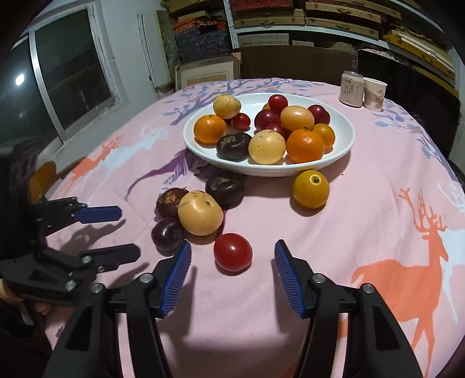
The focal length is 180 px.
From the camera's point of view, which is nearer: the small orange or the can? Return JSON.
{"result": "small orange"}
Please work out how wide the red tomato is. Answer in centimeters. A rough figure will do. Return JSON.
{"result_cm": 3}
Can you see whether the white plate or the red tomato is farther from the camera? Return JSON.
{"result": "white plate"}
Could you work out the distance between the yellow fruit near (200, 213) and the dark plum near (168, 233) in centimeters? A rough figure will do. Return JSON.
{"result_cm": 4}
